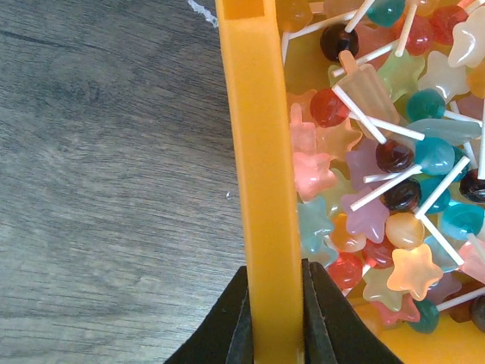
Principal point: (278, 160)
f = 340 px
Q: what's the x/y/z offset of the candies from the fingertips in mm? camera axes: x right, y down, z forward
A: (48, -36, 27)
